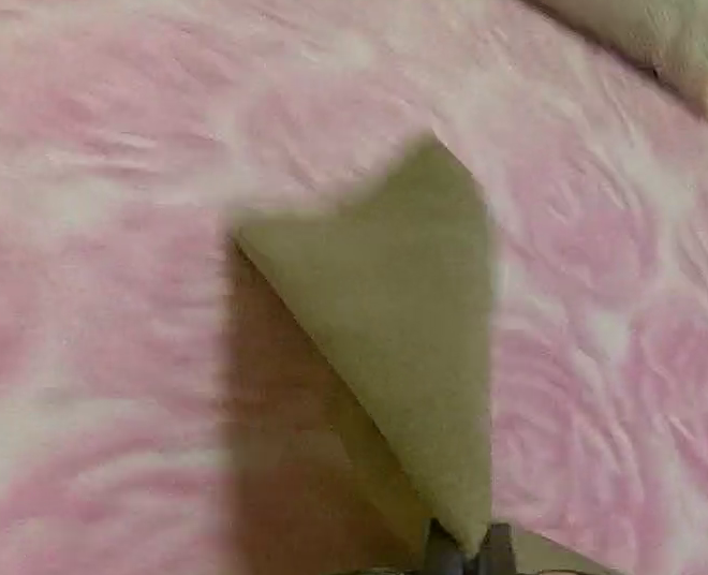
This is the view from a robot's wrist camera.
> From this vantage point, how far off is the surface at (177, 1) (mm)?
402
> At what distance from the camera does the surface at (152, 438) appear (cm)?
25.3
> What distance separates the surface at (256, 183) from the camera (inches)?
13.3
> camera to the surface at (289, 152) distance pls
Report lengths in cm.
35.5
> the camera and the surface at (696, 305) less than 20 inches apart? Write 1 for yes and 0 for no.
1
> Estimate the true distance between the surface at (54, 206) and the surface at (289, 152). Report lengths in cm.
10.7
